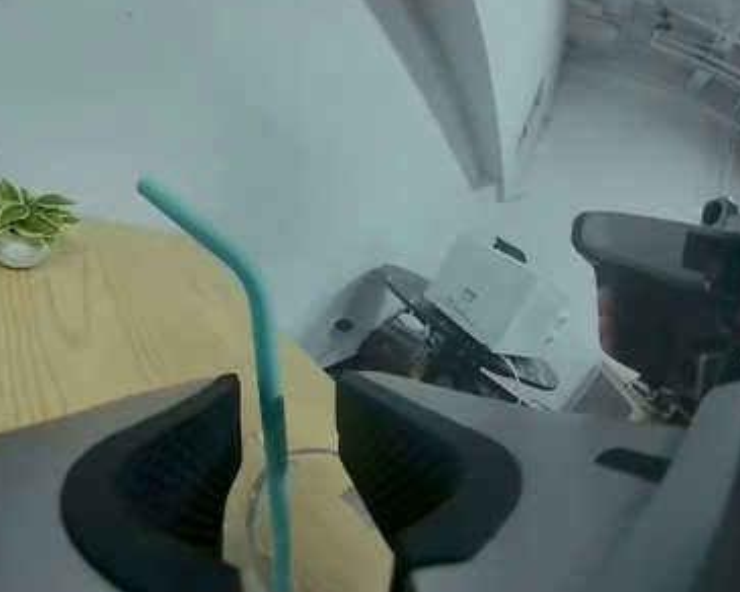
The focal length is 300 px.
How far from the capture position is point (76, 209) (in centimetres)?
28.7

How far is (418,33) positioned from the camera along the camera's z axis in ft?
2.219

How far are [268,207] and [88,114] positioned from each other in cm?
40.6

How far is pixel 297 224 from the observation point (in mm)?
730

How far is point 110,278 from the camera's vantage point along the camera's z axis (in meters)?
0.262

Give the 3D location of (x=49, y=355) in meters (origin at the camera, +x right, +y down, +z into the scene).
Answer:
(-0.234, 0.061, 0.155)

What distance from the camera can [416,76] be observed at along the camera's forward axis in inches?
30.91

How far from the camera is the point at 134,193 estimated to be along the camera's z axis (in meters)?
0.352

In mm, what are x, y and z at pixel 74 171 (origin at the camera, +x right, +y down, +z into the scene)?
(-383, -152, 256)

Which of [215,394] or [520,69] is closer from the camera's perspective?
[215,394]

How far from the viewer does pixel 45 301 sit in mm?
178

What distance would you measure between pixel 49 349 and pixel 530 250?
3019 mm

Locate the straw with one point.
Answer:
[262, 327]

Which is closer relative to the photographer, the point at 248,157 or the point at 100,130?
the point at 100,130

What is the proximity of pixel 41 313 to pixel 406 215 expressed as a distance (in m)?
1.262

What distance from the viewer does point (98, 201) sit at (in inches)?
12.19

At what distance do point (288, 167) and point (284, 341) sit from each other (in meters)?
0.388

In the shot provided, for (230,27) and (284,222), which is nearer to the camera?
(230,27)
